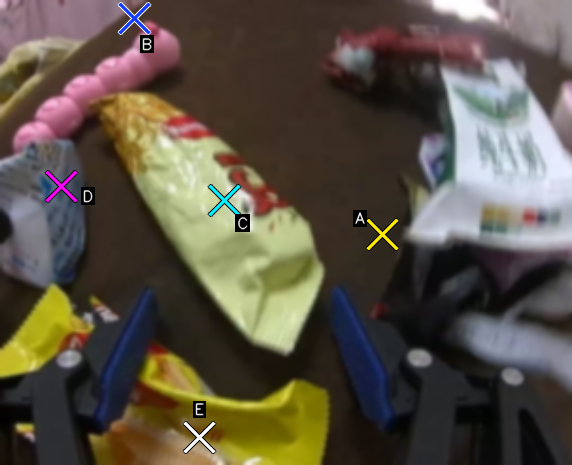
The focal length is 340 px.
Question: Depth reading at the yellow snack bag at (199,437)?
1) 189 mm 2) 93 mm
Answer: 2

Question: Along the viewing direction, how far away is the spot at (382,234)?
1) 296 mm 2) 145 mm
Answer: 2

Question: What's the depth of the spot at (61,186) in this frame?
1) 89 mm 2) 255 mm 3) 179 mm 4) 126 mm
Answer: 4

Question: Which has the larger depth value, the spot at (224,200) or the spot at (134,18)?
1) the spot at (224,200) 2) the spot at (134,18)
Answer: 2

